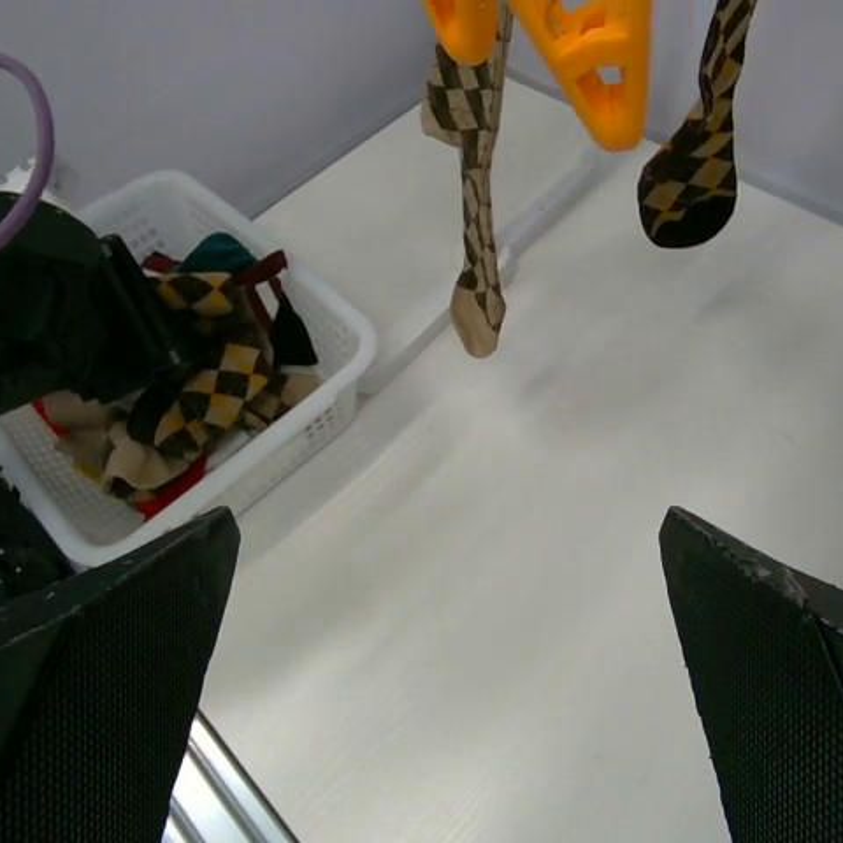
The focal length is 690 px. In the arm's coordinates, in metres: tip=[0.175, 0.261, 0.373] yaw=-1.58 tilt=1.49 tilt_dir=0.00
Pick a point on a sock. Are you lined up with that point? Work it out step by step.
Sock: at (703, 206)
Going straight down, the gripper lands at: (512, 776)
Error right in the picture ≈ 0.160 m
Error up in the picture ≈ 0.349 m
Picture right, in the arm's axes = (cos(yaw), sin(yaw)) = (cos(-1.58), sin(-1.58)) = (-0.009, -1.000)
Picture up, in the arm's axes = (-sin(yaw), cos(yaw)) = (1.000, -0.009)
Move = error right · picture right + error up · picture up = 0.160 · (-0.009, -1.000) + 0.349 · (1.000, -0.009) = (0.348, -0.163) m
Goal = tip + move = (0.175, 0.261) + (0.348, -0.163) = (0.523, 0.098) m
Distance to move = √(0.348² + (-0.163)²) = 0.384 m
Lined up (within 0.02 m)? 0.384 ≥ 0.02, so no
